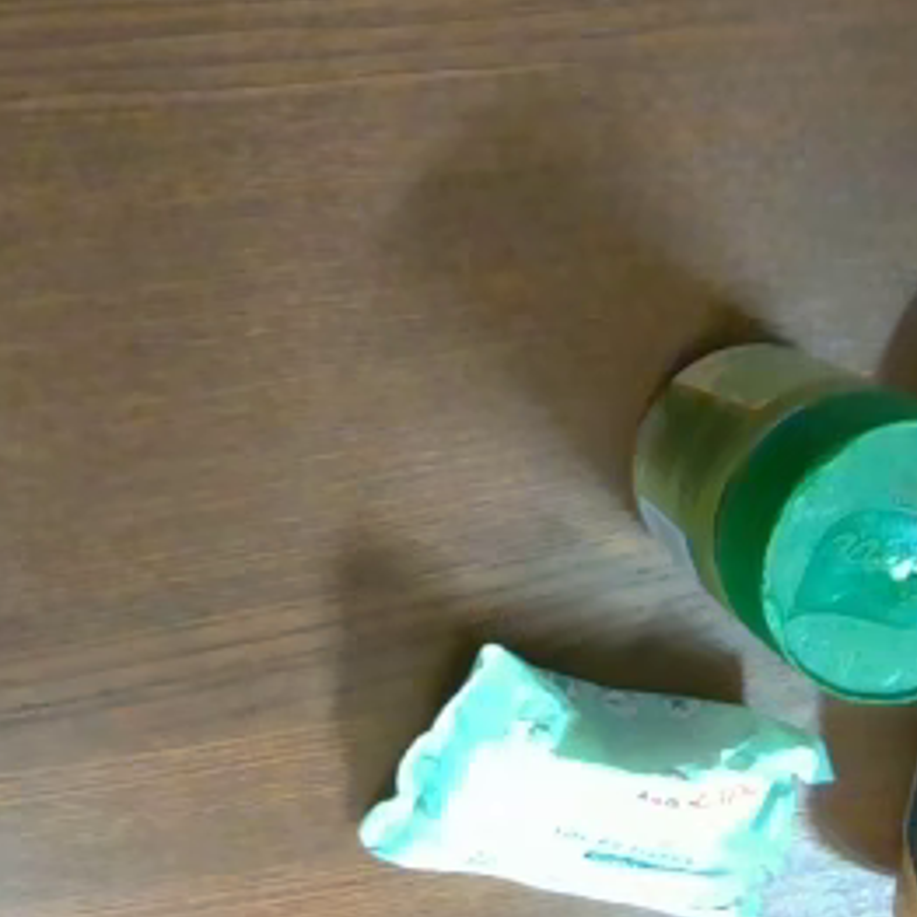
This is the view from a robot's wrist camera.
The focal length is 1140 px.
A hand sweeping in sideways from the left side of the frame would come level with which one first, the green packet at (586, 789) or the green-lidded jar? the green packet
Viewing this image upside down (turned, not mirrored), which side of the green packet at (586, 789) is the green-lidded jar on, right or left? left
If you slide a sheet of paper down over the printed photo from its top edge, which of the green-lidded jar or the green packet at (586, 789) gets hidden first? the green-lidded jar
